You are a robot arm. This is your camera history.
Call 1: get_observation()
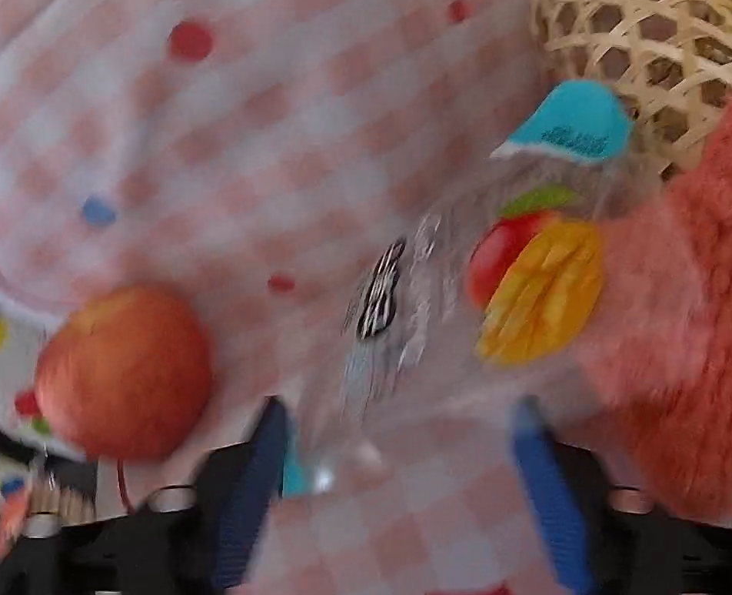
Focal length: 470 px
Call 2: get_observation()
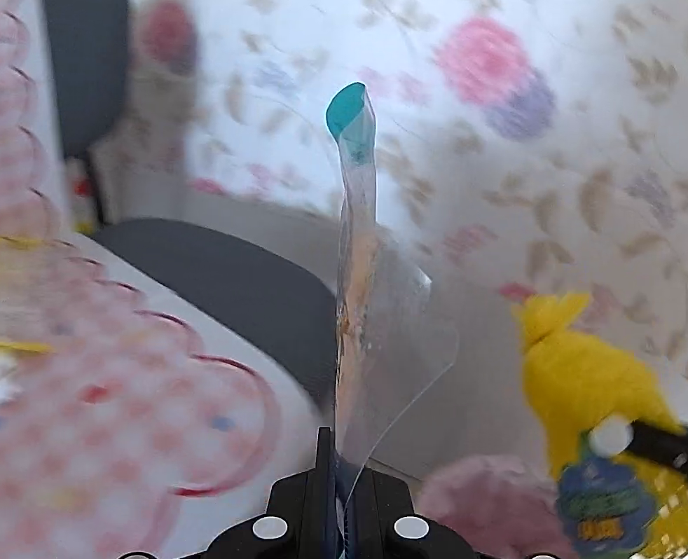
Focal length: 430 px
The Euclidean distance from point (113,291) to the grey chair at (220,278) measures 0.09 m.
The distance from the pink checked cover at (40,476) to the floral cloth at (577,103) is 0.56 m.
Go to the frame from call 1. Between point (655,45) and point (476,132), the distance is 0.08 m.
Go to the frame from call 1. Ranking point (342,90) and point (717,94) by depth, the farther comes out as point (342,90).
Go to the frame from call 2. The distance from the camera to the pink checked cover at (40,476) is 0.16 m.
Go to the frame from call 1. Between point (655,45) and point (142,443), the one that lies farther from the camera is point (142,443).
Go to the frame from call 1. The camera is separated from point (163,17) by 0.12 m.
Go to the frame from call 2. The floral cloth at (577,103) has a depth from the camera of 0.40 m.
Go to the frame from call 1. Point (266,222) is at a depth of 0.18 m.
